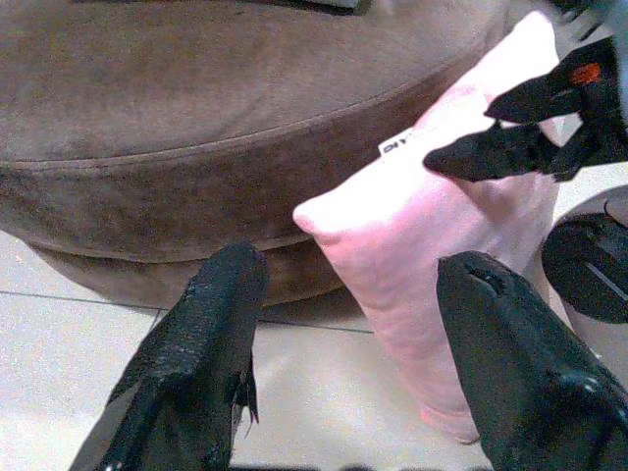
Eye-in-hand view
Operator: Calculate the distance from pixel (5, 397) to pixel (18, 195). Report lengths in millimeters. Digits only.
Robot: 386
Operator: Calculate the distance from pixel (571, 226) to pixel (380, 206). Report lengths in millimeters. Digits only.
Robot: 157
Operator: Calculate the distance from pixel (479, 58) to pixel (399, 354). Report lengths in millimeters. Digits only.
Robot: 295
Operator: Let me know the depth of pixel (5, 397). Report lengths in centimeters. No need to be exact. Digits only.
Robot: 58
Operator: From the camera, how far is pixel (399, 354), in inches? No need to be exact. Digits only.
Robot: 16
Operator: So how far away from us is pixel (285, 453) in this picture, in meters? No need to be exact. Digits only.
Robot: 0.49
